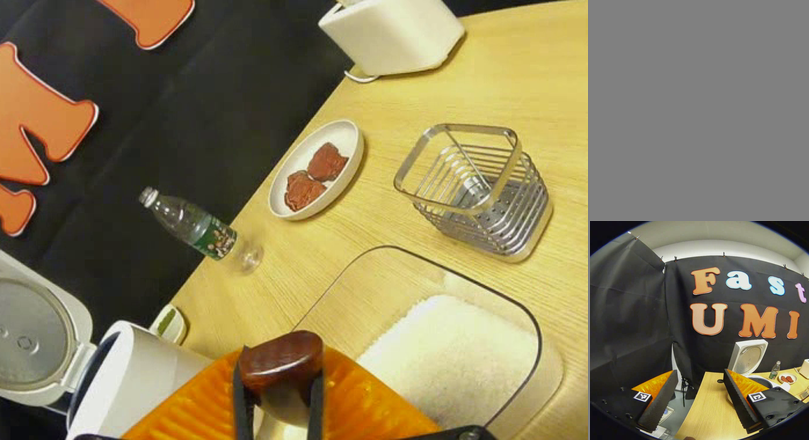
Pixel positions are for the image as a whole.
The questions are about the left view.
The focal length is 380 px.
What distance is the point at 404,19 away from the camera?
0.425 metres

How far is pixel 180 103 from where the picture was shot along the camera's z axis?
69.1 centimetres

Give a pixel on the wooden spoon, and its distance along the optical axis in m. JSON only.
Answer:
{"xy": [280, 361], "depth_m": 0.117}

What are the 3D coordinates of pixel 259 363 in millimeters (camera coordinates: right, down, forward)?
(-11, 56, 119)

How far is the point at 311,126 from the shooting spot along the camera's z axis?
77.4 centimetres

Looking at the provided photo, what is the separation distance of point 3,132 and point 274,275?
622mm

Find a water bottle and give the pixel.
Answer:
(201,226)

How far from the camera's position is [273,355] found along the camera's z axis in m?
0.122

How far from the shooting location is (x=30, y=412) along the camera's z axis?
74.6 centimetres

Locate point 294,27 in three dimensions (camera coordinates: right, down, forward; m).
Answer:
(0.007, -0.478, 0.714)

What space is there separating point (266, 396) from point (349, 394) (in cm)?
2.9

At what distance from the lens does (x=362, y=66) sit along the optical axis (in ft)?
1.993

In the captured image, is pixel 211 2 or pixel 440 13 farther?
pixel 211 2

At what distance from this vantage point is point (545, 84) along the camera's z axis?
12.19 inches

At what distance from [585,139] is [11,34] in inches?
36.71

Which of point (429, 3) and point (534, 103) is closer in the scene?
point (534, 103)

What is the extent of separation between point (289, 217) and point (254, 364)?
0.455m

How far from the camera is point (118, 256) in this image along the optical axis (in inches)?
29.66

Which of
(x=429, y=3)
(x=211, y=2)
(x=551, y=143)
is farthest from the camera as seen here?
(x=211, y=2)

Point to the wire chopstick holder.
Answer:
[479, 189]
